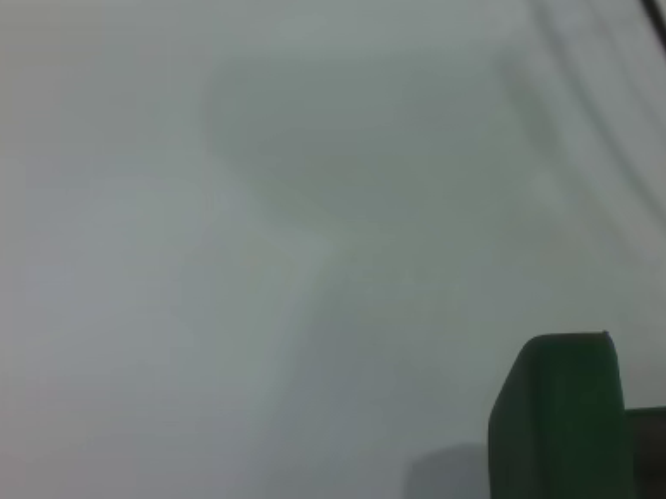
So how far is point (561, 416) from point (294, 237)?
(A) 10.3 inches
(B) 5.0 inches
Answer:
(B)
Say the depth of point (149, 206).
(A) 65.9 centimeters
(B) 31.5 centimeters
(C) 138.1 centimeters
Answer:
(B)
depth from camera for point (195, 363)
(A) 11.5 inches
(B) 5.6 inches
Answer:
(A)
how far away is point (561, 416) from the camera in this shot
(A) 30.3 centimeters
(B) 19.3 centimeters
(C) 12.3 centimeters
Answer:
(B)
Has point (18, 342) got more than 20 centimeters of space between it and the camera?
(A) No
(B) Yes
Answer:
(B)
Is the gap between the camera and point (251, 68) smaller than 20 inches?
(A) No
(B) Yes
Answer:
(B)
